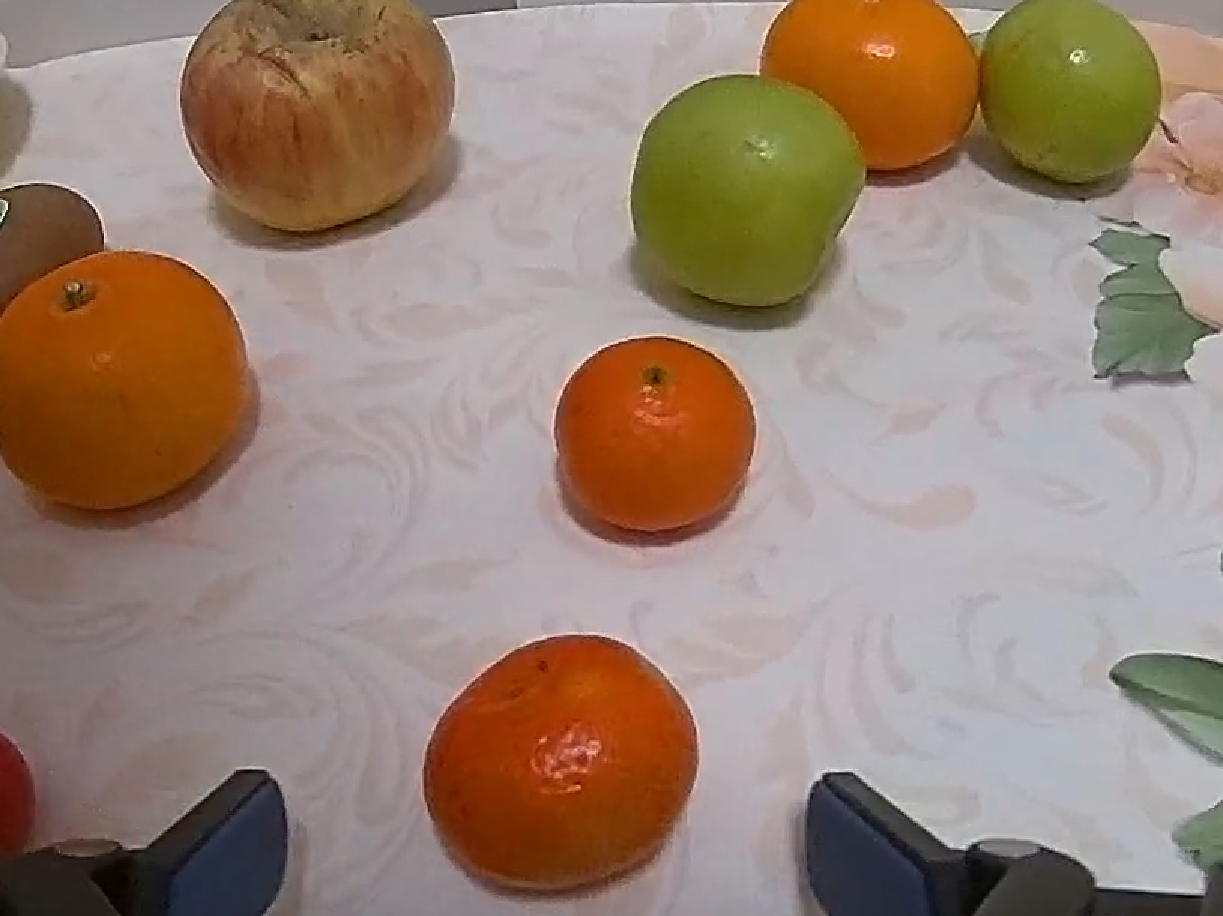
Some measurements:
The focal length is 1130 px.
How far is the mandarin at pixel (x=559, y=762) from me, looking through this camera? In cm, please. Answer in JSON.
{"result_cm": 14.8}

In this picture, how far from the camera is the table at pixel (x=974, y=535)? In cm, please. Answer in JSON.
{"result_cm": 20.3}

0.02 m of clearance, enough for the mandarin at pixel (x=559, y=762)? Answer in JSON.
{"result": false}

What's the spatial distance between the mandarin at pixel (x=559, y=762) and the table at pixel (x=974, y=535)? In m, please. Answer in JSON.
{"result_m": 0.102}

